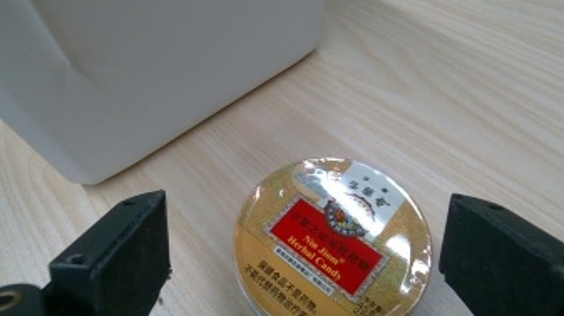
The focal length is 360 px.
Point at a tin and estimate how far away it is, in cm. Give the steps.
Pixel: (335, 246)
Opposite edges: (235, 252), (430, 252)
Span in pixels = 430 - 235 = 195 px
Physical span: about 6.7 cm
Depth = focal length * physical span / span in pixels = 360 * 6.7 / 195 = 12.4 cm
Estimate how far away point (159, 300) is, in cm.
14.4
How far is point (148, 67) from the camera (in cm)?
14.2
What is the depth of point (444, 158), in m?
0.170
